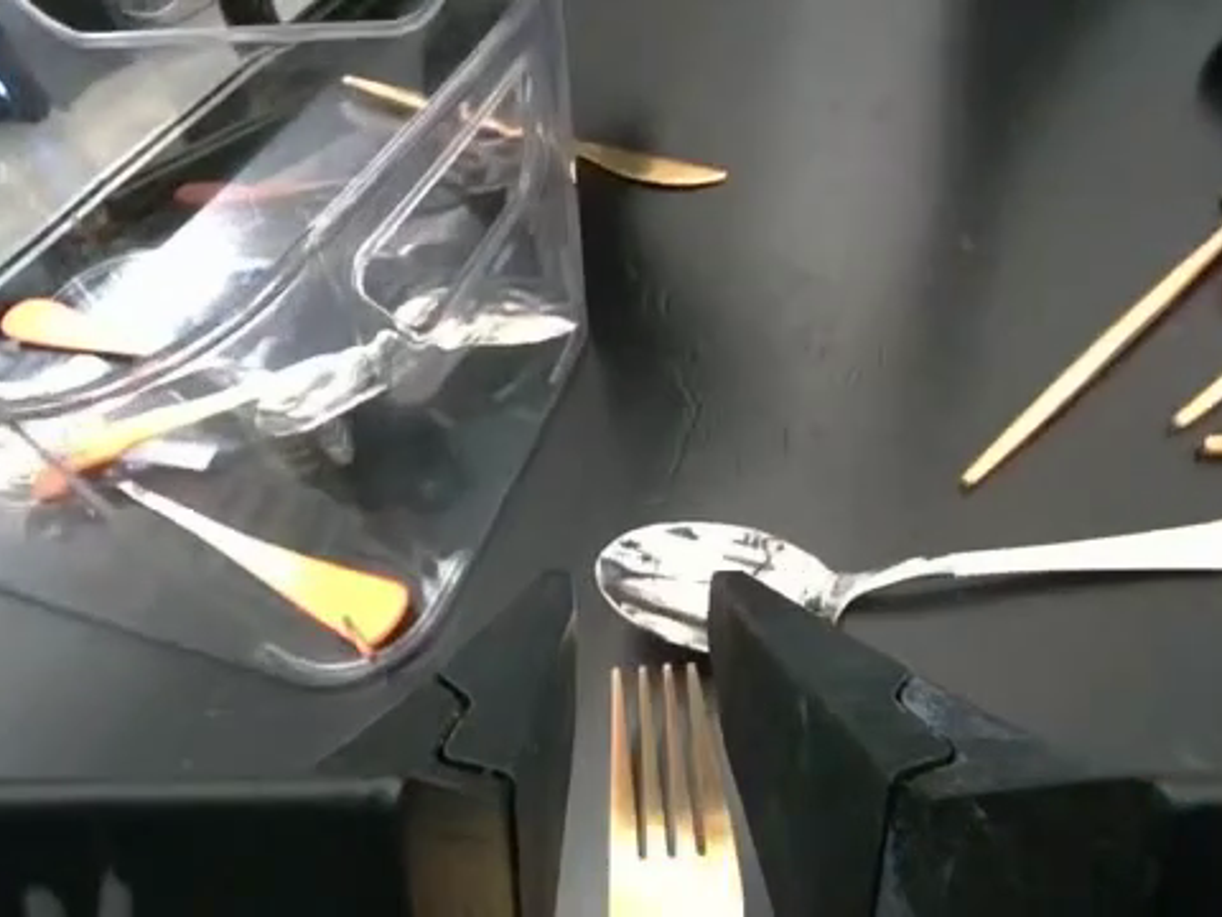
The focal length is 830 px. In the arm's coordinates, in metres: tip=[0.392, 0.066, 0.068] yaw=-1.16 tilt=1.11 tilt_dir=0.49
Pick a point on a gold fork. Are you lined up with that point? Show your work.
Gold fork: pixel (655, 760)
Going straight down, the gripper lands at: (681, 799)
Error right in the picture ≈ -0.004 m
Error up in the picture ≈ 0.008 m
Picture right, in the arm's axes = (cos(yaw), sin(yaw)) = (cos(-1.16), sin(-1.16)) = (0.399, -0.917)
Picture up, in the arm's axes = (-sin(yaw), cos(yaw)) = (0.917, 0.399)
Move = error right × picture right + error up × picture up = -0.004 × (0.399, -0.917) + 0.008 × (0.917, 0.399) = (0.006, 0.007) m
Goal = tip + move = (0.392, 0.066) + (0.006, 0.007) = (0.398, 0.073) m
Length of the move = √(0.006² + 0.007²) = 0.009 m
Lined up (within 0.02 m)? 0.009 < 0.02, so yes
